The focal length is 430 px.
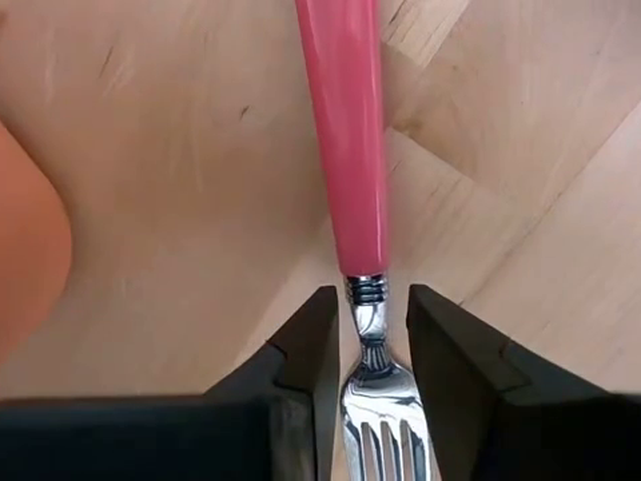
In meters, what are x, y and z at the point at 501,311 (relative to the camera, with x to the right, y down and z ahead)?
(0.051, 0.020, 0.122)

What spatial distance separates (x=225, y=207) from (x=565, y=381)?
0.09 m

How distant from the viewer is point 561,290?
0.12 metres

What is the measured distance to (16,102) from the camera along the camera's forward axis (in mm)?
115

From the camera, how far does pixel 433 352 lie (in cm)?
8.3

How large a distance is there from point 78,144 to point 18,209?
26 millimetres

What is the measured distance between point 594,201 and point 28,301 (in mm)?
142

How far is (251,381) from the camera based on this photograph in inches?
2.43

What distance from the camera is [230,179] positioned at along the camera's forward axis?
116 millimetres

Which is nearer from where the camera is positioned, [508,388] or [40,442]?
[40,442]

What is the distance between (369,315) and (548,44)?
0.08 metres

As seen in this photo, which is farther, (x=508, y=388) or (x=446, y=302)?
(x=446, y=302)

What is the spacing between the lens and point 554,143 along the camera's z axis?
0.344ft

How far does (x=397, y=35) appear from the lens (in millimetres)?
100

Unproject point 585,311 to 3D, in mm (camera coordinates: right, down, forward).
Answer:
(74, 20, 119)

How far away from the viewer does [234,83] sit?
0.11m

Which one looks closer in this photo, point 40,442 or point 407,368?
point 40,442

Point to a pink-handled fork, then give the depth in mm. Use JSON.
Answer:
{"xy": [343, 134], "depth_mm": 99}
